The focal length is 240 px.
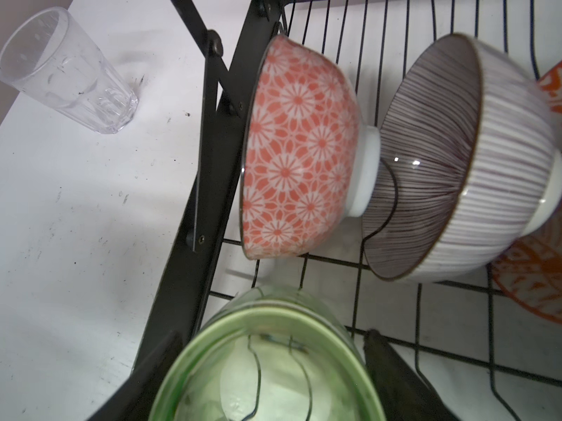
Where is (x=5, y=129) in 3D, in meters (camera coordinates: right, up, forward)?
(-0.405, 0.112, 0.334)

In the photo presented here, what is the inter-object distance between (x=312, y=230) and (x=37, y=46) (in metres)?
0.342

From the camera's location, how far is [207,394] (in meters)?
0.064

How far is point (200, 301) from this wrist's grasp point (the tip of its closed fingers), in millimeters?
91

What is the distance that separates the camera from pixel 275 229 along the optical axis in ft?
0.339

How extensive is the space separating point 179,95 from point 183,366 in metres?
0.280

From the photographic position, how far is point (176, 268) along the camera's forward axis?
13.9 centimetres

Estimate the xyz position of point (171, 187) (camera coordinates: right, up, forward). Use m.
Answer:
(-0.112, 0.022, 0.237)

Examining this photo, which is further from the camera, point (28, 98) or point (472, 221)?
point (28, 98)

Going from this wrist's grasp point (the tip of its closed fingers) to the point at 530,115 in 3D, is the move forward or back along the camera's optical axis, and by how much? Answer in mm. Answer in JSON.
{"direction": "back", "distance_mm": 18}

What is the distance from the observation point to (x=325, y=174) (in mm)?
96

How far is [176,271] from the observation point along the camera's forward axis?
13.9 centimetres

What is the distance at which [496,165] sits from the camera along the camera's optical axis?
74 millimetres

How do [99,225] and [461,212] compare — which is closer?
[461,212]

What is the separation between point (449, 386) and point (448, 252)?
0.100 meters

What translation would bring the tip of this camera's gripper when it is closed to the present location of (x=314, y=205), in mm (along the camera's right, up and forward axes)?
(18, 51, 5)

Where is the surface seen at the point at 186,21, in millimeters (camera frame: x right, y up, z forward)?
(-46, 86, 112)

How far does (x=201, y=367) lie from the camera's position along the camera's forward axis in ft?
0.217

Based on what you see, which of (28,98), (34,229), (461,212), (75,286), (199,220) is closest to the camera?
(461,212)

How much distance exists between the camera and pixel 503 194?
7.7 centimetres

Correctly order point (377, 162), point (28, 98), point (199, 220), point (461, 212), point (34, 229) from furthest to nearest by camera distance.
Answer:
point (28, 98) → point (34, 229) → point (199, 220) → point (377, 162) → point (461, 212)

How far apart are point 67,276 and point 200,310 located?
0.175m

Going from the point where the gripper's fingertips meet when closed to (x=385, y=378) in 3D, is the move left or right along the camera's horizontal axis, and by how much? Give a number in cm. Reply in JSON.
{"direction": "right", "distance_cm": 3.4}

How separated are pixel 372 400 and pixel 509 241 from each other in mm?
74

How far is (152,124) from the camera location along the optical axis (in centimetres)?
26.9

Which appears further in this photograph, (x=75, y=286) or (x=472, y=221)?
(x=75, y=286)

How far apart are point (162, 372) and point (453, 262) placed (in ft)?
0.342
